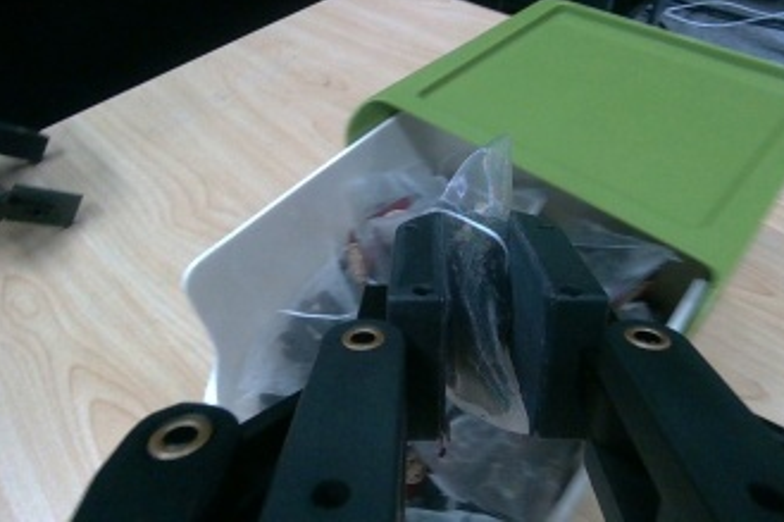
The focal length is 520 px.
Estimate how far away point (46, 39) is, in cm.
68.8
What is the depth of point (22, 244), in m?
0.345
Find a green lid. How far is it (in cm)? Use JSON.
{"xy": [649, 120], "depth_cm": 19.3}
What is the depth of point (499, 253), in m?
0.101
